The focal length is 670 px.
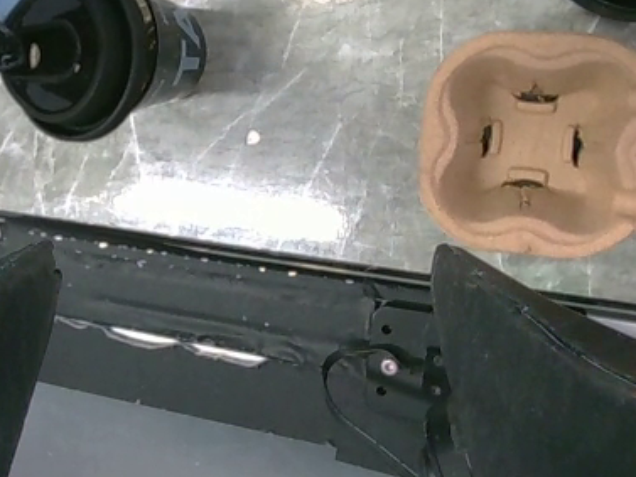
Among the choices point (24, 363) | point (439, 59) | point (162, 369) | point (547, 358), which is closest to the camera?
point (547, 358)

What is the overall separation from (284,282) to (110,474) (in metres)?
0.214

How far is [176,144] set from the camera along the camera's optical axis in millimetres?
440

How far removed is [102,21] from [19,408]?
0.233 metres

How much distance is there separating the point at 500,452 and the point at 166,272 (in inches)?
14.68

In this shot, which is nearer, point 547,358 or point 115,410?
point 547,358

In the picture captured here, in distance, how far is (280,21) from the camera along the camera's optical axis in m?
0.404

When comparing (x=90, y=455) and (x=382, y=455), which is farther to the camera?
(x=90, y=455)

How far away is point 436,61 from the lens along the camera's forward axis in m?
0.386

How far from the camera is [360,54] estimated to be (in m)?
0.396

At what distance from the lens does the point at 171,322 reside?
18.36 inches

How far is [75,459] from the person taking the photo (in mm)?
514

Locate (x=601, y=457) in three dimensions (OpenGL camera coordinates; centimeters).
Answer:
(3.2, -2.5, -8.0)

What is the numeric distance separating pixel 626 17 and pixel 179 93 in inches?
9.63

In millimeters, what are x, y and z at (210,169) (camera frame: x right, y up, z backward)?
(-72, 46, -437)

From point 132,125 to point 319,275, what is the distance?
164 millimetres

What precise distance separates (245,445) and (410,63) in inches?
11.01

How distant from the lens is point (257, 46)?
41.1 centimetres

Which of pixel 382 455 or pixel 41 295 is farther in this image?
pixel 382 455

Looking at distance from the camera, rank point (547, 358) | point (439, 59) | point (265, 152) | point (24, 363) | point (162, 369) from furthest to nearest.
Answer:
point (162, 369) → point (265, 152) → point (439, 59) → point (24, 363) → point (547, 358)

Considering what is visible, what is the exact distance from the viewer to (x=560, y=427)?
91mm

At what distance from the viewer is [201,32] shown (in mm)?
407

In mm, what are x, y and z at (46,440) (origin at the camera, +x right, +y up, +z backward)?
(-213, -159, -518)
